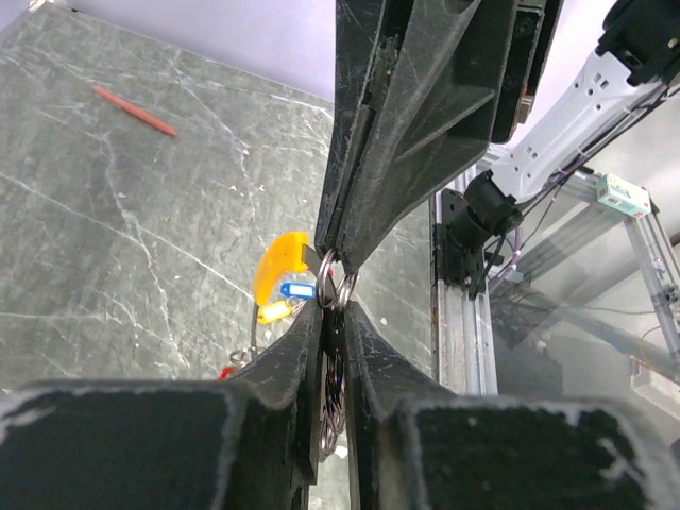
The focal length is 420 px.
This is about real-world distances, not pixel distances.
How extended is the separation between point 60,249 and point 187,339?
18.5 cm

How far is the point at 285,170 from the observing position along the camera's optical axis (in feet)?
2.16

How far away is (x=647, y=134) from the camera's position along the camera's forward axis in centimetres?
98.8

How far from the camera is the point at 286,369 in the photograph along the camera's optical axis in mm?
86

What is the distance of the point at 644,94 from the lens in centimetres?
41.3

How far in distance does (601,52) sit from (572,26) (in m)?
0.32

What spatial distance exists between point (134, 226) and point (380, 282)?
0.34 meters

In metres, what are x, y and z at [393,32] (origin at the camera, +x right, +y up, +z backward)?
(0.016, 0.065, -0.119)

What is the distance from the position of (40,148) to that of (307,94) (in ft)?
1.44

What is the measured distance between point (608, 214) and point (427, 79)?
3.372 ft

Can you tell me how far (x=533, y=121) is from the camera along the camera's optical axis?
82.8 centimetres

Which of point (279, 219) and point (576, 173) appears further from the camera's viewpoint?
point (576, 173)

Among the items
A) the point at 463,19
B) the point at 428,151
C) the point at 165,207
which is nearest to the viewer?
the point at 463,19

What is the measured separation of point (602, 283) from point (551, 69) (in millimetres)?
512

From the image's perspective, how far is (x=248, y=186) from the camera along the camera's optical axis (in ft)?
2.03

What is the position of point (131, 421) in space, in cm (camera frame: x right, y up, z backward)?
(-1.7, -1.3, -3.4)

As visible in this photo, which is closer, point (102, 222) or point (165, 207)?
point (102, 222)

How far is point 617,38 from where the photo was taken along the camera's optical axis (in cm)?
40.8

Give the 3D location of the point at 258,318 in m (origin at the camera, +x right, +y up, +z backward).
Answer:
(-0.098, -0.074, -0.508)

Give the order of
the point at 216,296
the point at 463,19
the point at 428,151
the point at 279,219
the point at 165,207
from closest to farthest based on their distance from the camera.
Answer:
the point at 463,19
the point at 428,151
the point at 216,296
the point at 165,207
the point at 279,219

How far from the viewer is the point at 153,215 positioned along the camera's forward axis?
1.785ft

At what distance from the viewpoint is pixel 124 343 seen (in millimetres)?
452

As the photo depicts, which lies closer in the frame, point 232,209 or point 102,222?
point 102,222
